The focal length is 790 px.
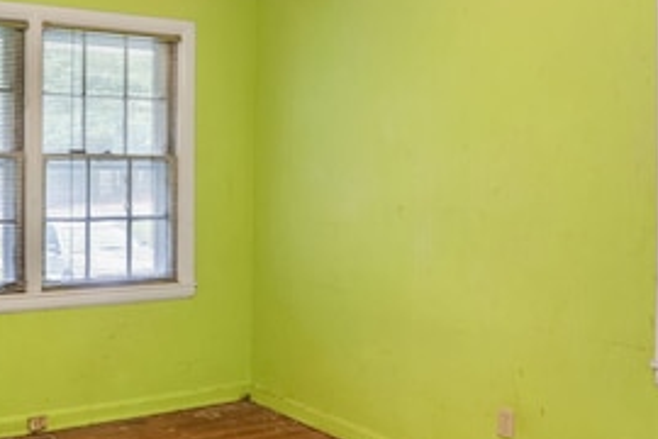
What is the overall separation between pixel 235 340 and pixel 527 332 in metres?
1.88

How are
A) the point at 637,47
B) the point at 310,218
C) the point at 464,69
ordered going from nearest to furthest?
the point at 637,47, the point at 464,69, the point at 310,218

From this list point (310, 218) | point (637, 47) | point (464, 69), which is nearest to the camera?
point (637, 47)

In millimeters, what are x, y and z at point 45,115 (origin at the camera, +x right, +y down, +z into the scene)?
(-1477, -541, 3935)

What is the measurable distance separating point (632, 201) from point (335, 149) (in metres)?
1.55

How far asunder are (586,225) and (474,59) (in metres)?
0.83

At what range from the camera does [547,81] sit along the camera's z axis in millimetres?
3328

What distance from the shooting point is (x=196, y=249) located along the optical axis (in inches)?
179

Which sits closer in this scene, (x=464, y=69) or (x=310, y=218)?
(x=464, y=69)

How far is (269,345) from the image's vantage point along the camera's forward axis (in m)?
4.70

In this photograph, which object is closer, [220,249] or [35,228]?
[35,228]

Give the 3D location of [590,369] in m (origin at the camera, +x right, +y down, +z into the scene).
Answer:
(0.94, 0.55, 3.27)

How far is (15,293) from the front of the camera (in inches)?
152

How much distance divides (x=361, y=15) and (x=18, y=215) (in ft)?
6.62

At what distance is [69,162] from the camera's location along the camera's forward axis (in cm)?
405

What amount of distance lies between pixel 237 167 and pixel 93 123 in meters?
0.94

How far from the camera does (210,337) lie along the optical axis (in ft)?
15.2

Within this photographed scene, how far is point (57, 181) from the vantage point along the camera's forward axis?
401cm

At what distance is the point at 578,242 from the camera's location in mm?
3279

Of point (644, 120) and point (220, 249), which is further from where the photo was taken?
point (220, 249)

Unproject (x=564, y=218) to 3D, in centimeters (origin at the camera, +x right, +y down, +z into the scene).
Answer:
(87, -1, 332)

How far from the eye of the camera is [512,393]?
3.51 meters

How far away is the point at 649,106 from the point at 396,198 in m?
1.23
